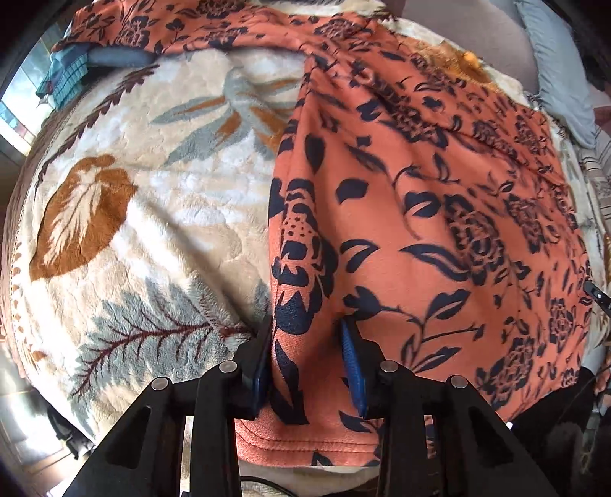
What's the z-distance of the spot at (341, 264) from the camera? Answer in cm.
11.7 cm

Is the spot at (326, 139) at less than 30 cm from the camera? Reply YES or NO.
YES

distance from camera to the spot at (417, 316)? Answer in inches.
4.5 in

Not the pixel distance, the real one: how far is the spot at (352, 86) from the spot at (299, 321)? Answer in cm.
18.6 cm

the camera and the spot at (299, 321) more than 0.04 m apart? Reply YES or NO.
YES

